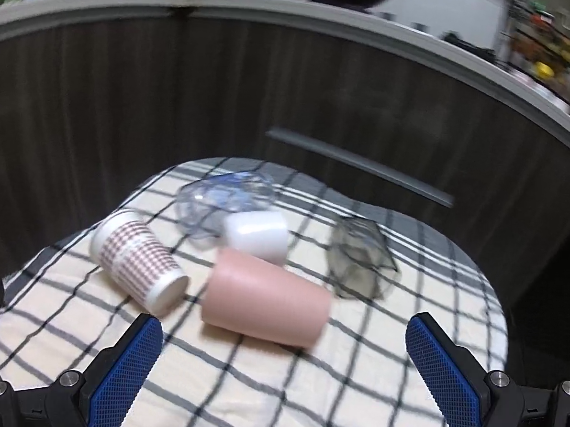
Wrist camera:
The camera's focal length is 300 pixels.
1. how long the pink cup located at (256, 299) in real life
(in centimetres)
10.4 cm.
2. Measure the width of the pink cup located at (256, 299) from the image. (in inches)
2.6 in.
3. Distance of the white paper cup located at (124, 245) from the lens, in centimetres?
24.6 cm.
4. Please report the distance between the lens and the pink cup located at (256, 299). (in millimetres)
236 mm.
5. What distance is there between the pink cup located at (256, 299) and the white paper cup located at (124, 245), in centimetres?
13.3 cm.
